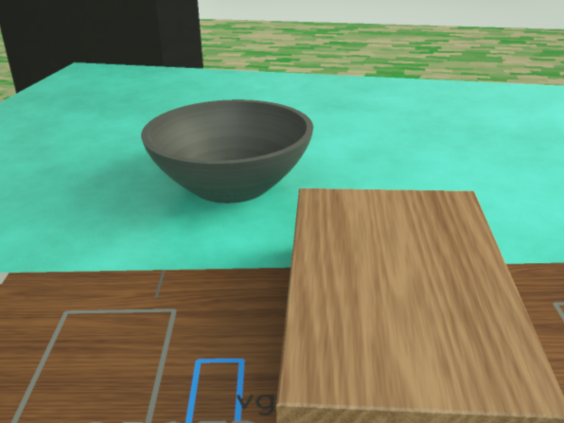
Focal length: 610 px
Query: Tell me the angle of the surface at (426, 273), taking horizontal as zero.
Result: 0 degrees
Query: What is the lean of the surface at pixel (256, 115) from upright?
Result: 24 degrees
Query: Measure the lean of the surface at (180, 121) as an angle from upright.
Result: 22 degrees
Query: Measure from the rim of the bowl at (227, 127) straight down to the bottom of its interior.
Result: 39 millimeters
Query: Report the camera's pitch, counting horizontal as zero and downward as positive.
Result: 29 degrees
